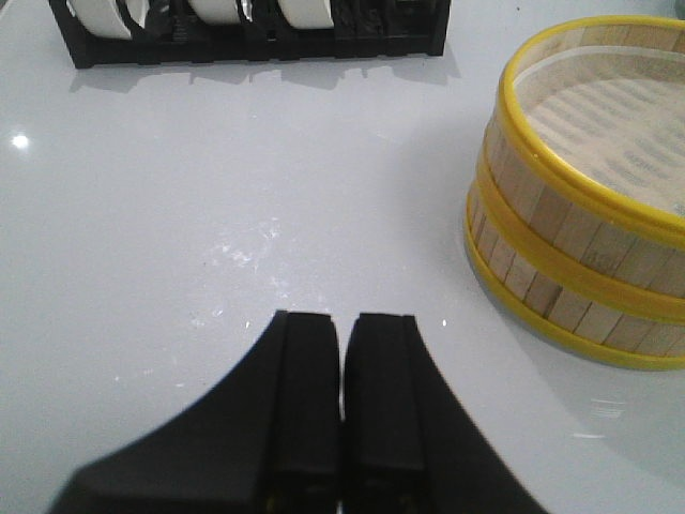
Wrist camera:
What is the depth value of point (359, 275)?
392 millimetres from the camera.
Say whether point (138, 174) sits closer to the lens than point (8, 66) does. Reply YES or NO.
YES
Find the distance between point (323, 265) and the camera.
Around 398 millimetres.
distance camera point (54, 124)
It's about 509 millimetres away.
From this vantage point, how far off is point (626, 125)?
Around 363 millimetres.
Quick one: depth of point (173, 343)?
I'd estimate 354 millimetres.
If you stretched a string from point (54, 124) straight to point (359, 275), how long would it be?
Roughly 341 millimetres.
